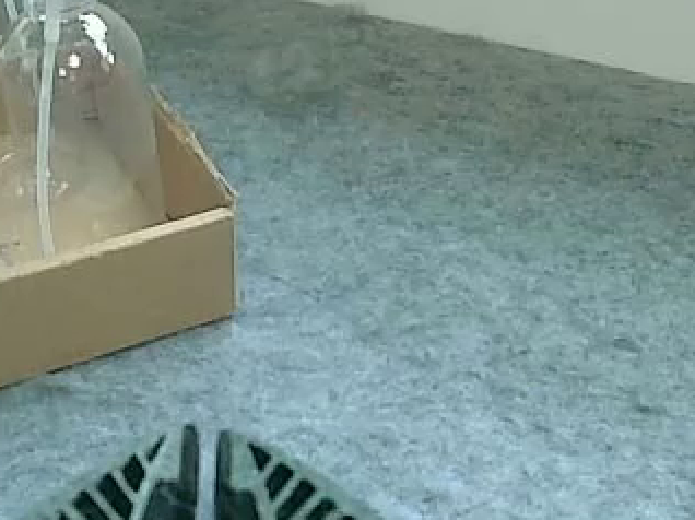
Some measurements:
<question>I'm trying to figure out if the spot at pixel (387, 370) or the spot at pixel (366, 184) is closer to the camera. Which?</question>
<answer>The spot at pixel (387, 370) is closest.</answer>
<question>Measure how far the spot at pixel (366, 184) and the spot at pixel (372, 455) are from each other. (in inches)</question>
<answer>That's roughly 5.2 inches.</answer>
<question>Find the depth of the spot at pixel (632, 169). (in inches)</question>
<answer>The camera is 14.9 inches from the spot at pixel (632, 169).</answer>
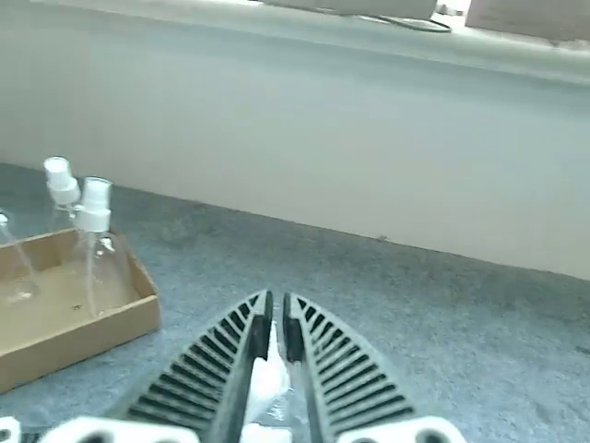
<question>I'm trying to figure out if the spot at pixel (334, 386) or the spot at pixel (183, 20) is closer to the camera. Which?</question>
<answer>The spot at pixel (334, 386) is closest.</answer>
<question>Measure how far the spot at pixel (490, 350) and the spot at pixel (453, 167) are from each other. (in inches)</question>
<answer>That's roughly 7.8 inches.</answer>
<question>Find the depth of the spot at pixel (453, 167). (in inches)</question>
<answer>The camera is 18.6 inches from the spot at pixel (453, 167).</answer>
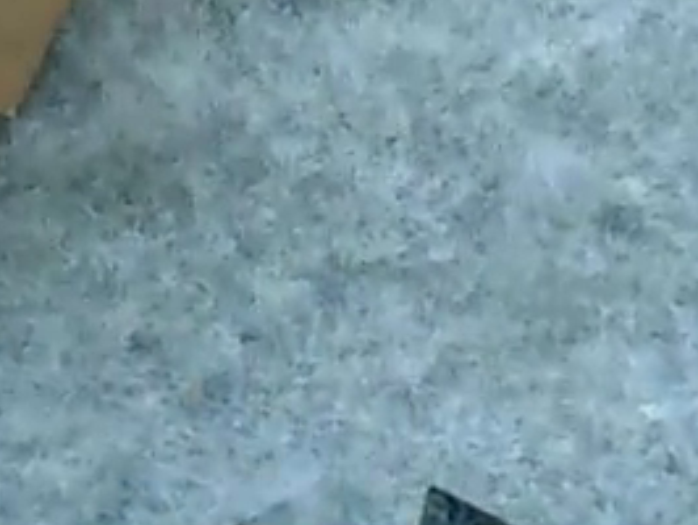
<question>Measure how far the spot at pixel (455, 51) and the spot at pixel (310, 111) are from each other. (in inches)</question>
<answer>That's roughly 0.7 inches.</answer>
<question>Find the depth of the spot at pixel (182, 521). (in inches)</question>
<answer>The camera is 5.4 inches from the spot at pixel (182, 521).</answer>
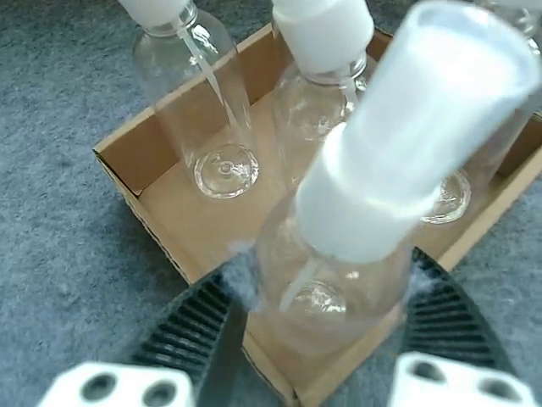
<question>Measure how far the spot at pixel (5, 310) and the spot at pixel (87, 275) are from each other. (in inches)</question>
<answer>That's roughly 1.7 inches.</answer>
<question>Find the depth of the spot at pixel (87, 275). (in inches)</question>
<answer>The camera is 7.9 inches from the spot at pixel (87, 275).</answer>
